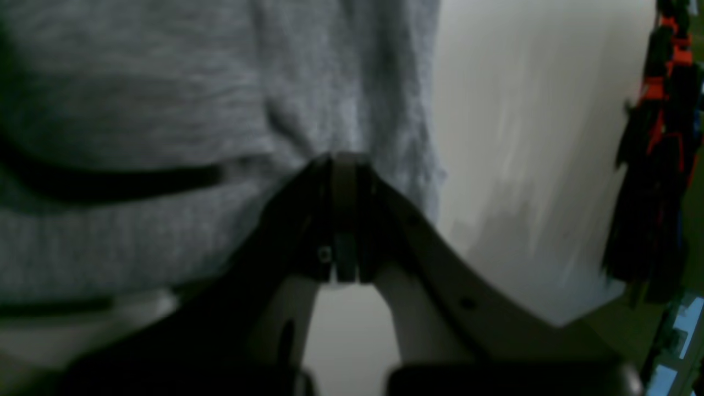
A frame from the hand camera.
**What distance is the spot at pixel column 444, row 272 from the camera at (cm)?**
6.5 cm

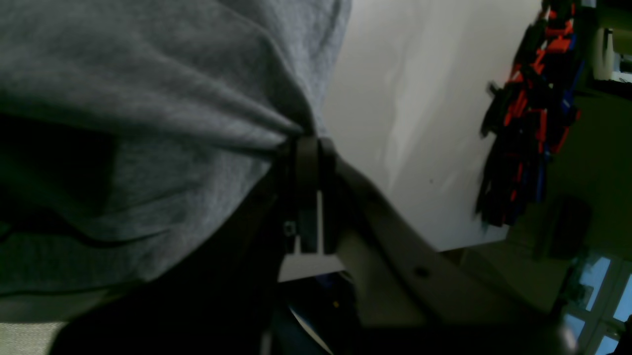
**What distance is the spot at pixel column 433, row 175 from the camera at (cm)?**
41.1 cm

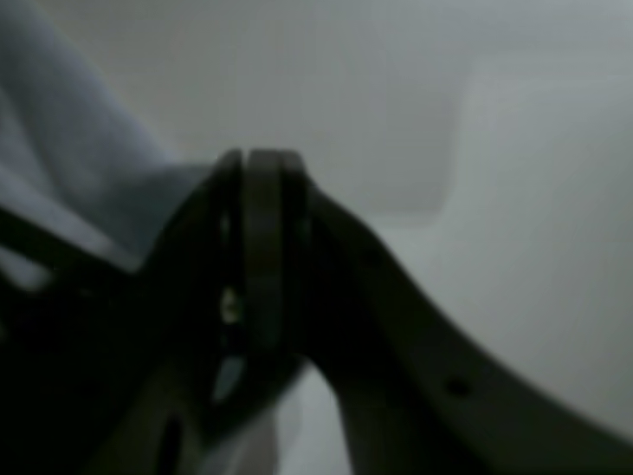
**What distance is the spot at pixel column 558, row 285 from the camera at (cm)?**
12.8 cm

